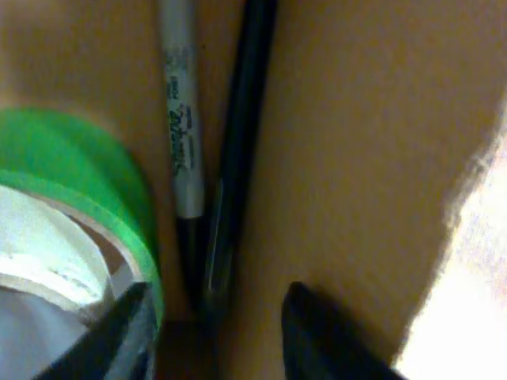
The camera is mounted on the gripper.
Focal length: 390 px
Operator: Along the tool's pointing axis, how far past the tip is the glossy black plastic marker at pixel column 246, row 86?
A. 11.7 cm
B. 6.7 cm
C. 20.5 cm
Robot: B. 6.7 cm
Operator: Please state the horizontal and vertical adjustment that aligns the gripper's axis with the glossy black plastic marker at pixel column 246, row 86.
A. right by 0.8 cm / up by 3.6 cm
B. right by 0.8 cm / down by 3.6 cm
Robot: A. right by 0.8 cm / up by 3.6 cm
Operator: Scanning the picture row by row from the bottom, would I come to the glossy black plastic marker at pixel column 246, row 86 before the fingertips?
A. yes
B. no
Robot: B. no
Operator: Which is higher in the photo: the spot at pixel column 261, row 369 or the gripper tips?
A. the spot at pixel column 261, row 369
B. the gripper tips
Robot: B. the gripper tips
